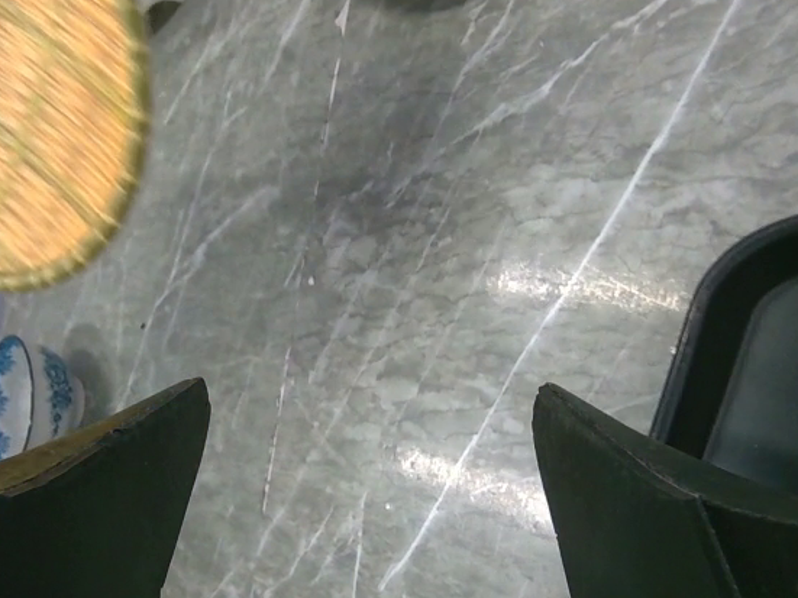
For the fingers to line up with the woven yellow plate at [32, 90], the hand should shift 13.6 cm to the left.
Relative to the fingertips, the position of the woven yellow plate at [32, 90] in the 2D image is higher.
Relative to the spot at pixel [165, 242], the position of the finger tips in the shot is lower.
